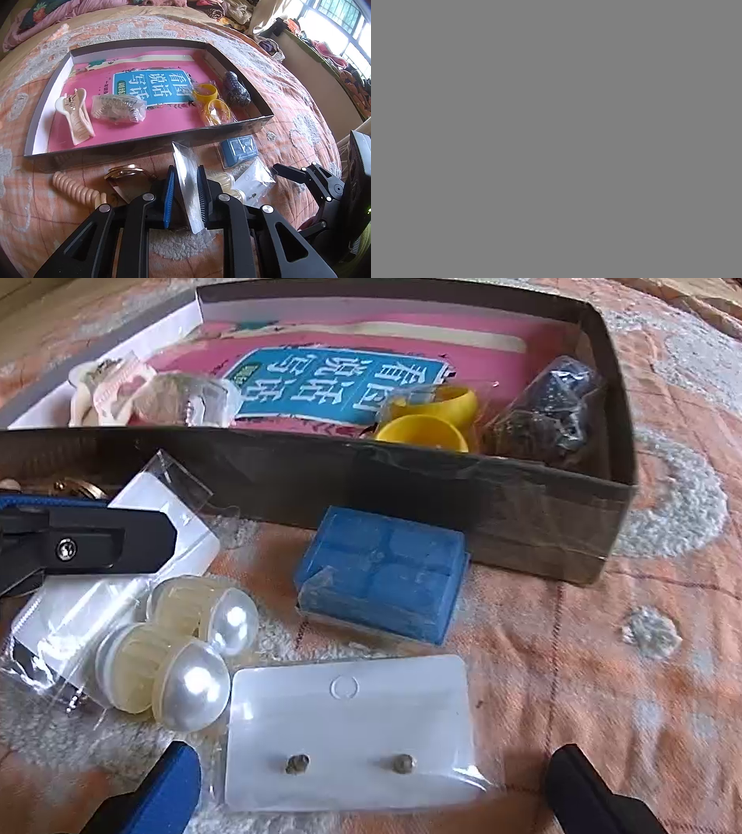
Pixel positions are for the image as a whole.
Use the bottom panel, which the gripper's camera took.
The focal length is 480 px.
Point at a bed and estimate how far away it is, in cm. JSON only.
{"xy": [729, 655], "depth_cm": 11.8}
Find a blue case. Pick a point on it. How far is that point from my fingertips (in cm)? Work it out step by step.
Where the fingertips would meet: at (378, 753), depth ≈ 12.9 cm
Blue case: at (383, 581), depth ≈ 12.5 cm
Forward = object depth - fingertip depth = 12.5 - 12.9 = -0.4 cm
Right of the fingertips ≈ 0.1 cm
Down from the fingertips ≈ -4.7 cm
Straight-line distance = √(forward² + right² + down²) = √((-0.4)² + 0.1² + (-4.7)²) = 4.7 cm
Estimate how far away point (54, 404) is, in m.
0.222
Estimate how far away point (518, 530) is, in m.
0.133
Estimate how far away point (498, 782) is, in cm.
11.1
